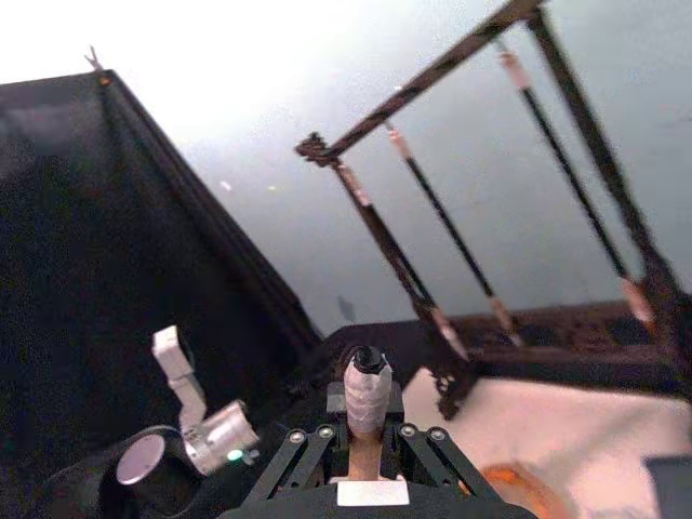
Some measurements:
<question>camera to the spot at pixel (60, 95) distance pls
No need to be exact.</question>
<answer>Somewhere near 1.00m.</answer>
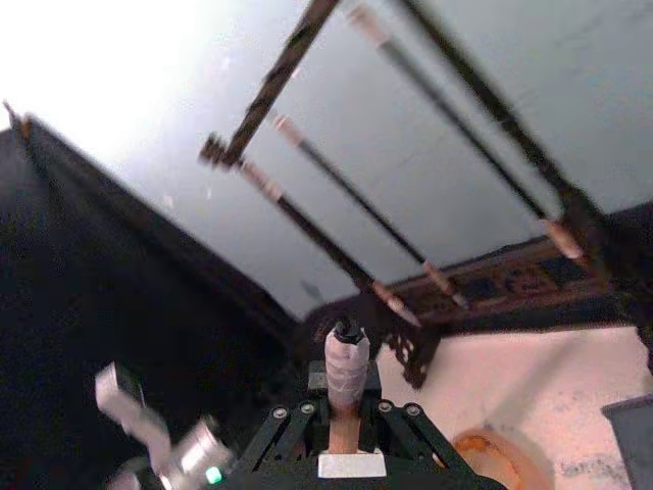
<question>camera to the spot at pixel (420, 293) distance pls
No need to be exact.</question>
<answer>Somewhere near 0.42m.</answer>
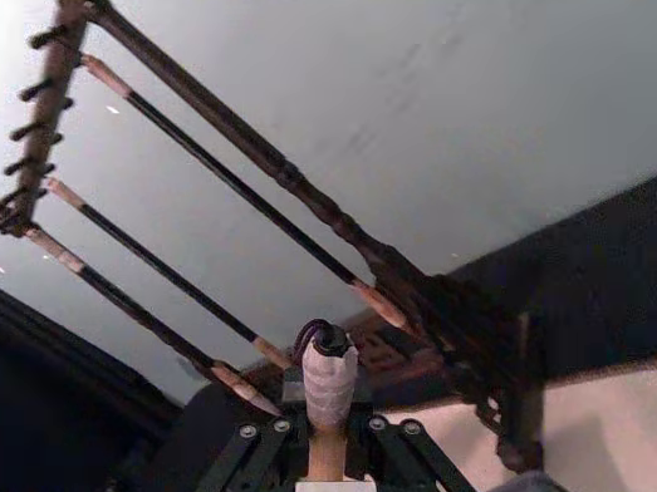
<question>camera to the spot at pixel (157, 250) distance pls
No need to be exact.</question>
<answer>Somewhere near 0.67m.</answer>
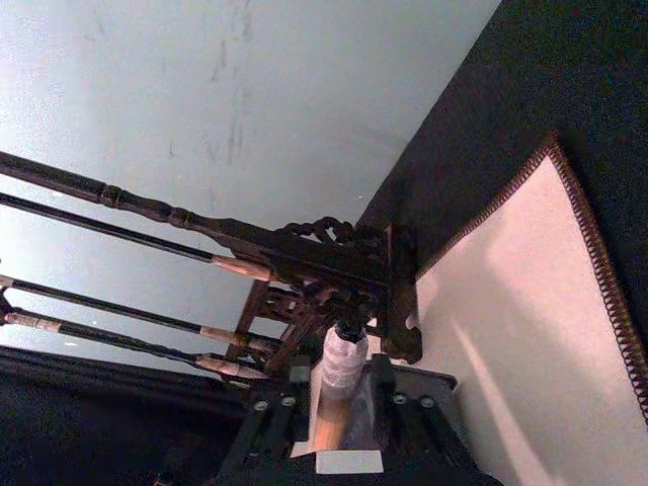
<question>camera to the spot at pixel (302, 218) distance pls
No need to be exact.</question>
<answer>Somewhere near 0.49m.</answer>
